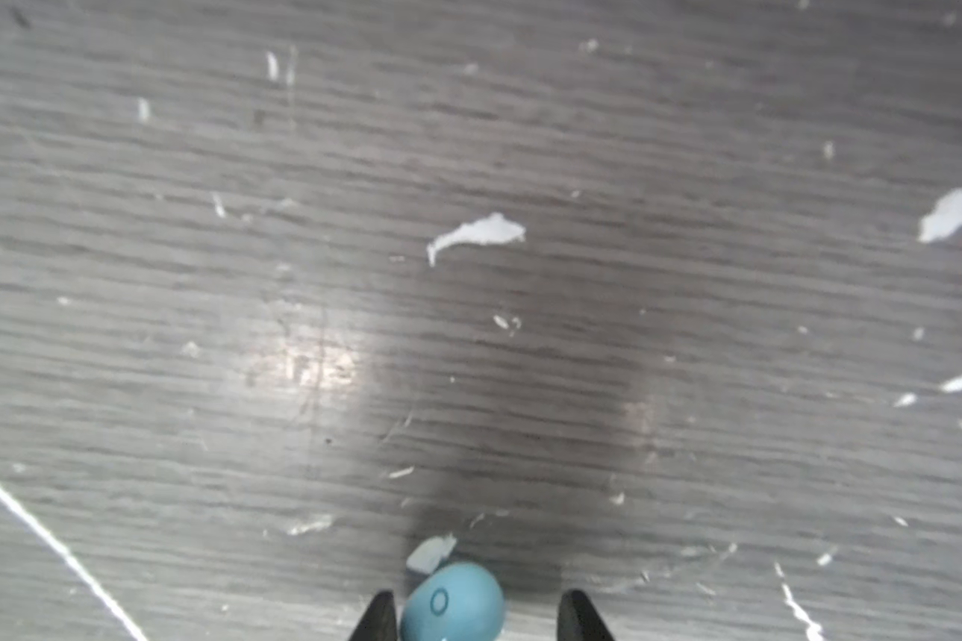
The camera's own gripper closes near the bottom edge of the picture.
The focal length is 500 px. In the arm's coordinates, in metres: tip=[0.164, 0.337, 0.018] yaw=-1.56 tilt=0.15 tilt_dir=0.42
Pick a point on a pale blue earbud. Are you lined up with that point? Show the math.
Pale blue earbud: pixel (451, 618)
Where the gripper would land: (490, 615)
Offset right in the picture ~ -0.007 m
Offset up in the picture ~ 0.005 m
Picture right, in the arm's axes = (cos(yaw), sin(yaw)) = (cos(-1.56), sin(-1.56)) = (0.011, -1.000)
Picture up, in the arm's axes = (-sin(yaw), cos(yaw)) = (1.000, 0.011)
Move = offset right * picture right + offset up * picture up = -0.007 * (0.011, -1.000) + 0.005 * (1.000, 0.011) = (0.005, 0.007) m
Target = tip + move = (0.164, 0.337) + (0.005, 0.007) = (0.169, 0.344) m
Distance to move = sqrt(0.005**2 + 0.007**2) = 0.009 m
Lined up (within 0.02 m)? 0.009 < 0.02, so yes
